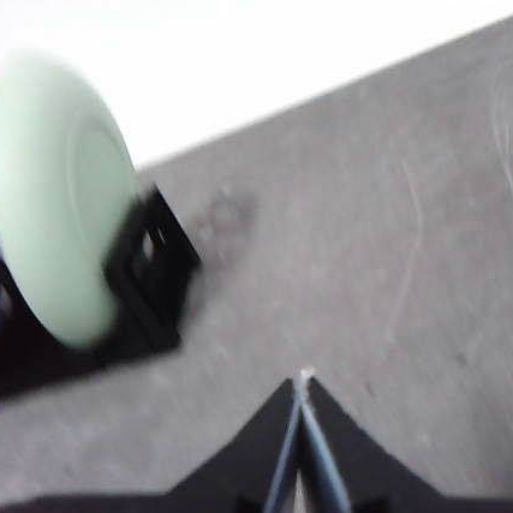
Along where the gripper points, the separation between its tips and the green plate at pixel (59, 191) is 21 cm.
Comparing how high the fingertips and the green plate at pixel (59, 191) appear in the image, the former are lower.
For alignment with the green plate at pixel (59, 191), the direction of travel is left.
